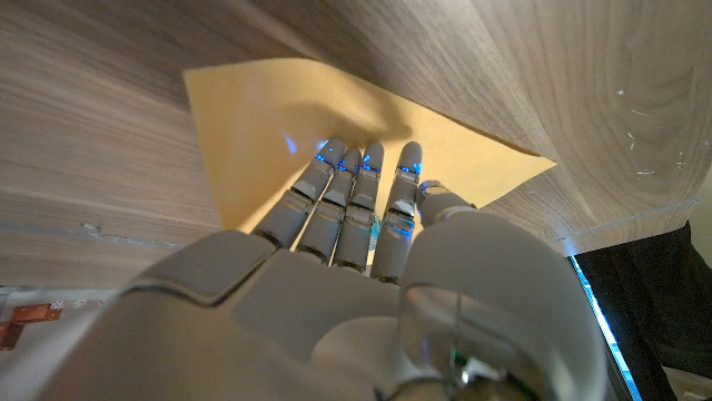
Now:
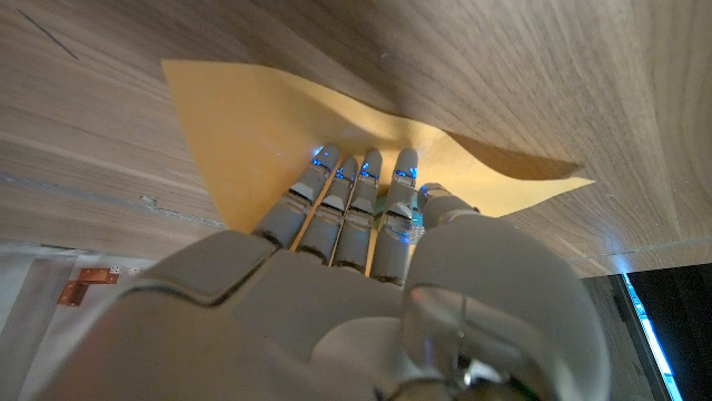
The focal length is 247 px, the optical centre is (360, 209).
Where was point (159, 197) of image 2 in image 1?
[103, 224]
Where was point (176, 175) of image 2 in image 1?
[118, 200]
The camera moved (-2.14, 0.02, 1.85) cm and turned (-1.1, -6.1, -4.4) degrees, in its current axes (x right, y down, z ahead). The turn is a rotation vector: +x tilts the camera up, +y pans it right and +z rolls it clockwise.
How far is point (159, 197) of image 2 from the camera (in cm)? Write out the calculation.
Match in image 1: (103, 224)
Lens distortion: small
With the camera's turn undone = (103, 224) rotated by (1.1, 6.1, 4.4) degrees = (152, 201)
Disparity in x = 152 − 159 = -7 px, too small to triangulate
Depth ≈ 20.4 cm
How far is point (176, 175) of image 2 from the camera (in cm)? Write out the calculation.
Match in image 1: (118, 200)
Lens distortion: small
With the camera's turn undone = (118, 200) rotated by (1.1, 6.1, 4.4) degrees = (166, 180)
Disparity in x = 166 − 176 = -10 px
Pixels from centre = 166 − 360 = -194 px
Depth = (focal length × move right − pixels from centre × move ahead) / disparity = (247 × (-2.14) − (-194) × 1.85) / (-10) = (-528.58 − (-358.9)) / (-10) = -169.68 / (-10) = 17.0 cm
